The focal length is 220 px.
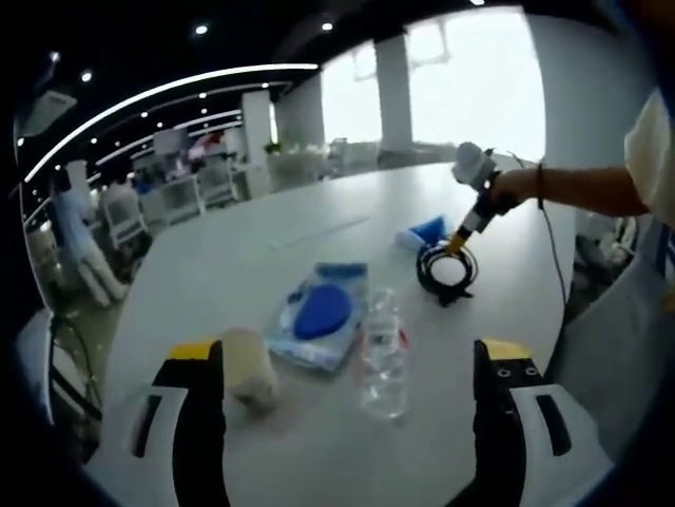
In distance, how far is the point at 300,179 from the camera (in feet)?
6.45

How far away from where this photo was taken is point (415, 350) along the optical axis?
256 millimetres

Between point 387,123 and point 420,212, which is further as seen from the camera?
point 387,123

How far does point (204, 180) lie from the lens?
7.759ft

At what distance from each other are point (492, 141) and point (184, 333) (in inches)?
102.57

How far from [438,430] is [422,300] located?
20.9 cm

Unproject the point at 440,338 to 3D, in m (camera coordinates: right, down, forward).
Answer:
(0.127, 0.122, 0.266)

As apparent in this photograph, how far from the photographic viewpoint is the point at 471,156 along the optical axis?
0.990 ft

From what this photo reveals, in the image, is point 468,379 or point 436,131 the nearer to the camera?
point 468,379

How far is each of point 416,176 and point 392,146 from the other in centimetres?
201.7

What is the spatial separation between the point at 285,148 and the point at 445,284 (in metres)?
3.62

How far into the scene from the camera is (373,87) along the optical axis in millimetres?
2741

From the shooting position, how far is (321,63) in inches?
132.64

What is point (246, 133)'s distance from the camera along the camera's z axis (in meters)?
4.60

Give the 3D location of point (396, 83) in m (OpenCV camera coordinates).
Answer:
(0.676, -2.217, 2.393)

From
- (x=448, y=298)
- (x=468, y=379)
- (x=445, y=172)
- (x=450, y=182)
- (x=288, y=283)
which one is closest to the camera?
(x=468, y=379)

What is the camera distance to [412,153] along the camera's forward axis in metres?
2.32

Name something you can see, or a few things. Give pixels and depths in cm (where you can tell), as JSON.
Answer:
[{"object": "standing person", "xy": [74, 238]}, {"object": "blue packet", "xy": [422, 230], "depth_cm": 48.0}, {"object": "white table", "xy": [211, 264], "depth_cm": 48.4}, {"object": "beige cup", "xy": [248, 364], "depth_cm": 16.6}, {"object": "clear plastic bottle", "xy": [382, 354]}, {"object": "black cable", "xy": [443, 268]}]
